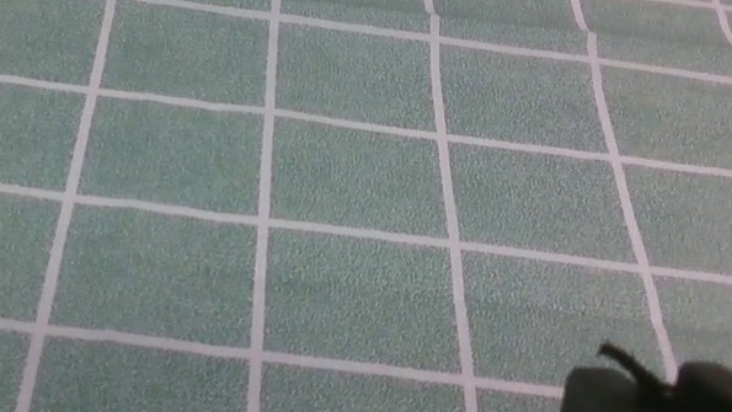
Question: Looking at this photo, what's the depth of pixel 297,199?
Answer: 28.4 cm

Question: Along the camera's depth axis, how much farther is pixel 722,158 than pixel 342,370?
Answer: 7.9 cm

Question: How much more remote from the camera is pixel 421,118 than pixel 107,332?
Answer: 7.2 cm

Question: Is it more than 20 cm from the camera to pixel 407,268? Yes or no?
Answer: yes

Question: How far do you reckon pixel 297,199 is from pixel 342,370?
Answer: 5.1 cm

Question: distance from pixel 407,268 to pixel 722,158?
Answer: 10.9 cm

Question: Give the depth of pixel 81,129 relative to the camera.
Answer: 28.3 cm

